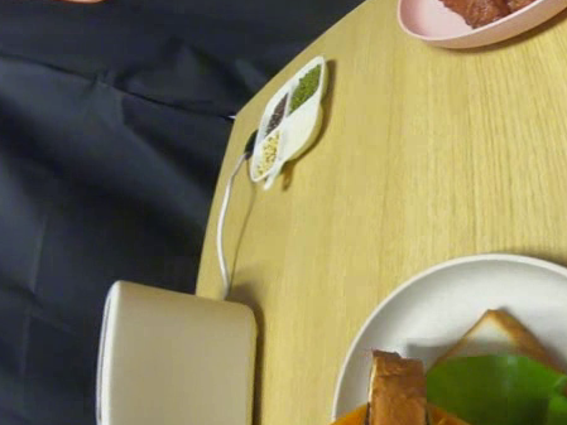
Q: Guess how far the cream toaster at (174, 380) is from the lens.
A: 13.2in
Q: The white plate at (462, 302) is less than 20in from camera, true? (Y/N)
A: Y
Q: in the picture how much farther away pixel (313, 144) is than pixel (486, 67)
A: 7.7in
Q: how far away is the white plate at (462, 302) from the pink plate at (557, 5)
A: 8.5in
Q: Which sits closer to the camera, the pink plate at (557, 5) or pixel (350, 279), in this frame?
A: the pink plate at (557, 5)
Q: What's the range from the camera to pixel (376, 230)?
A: 11.7in
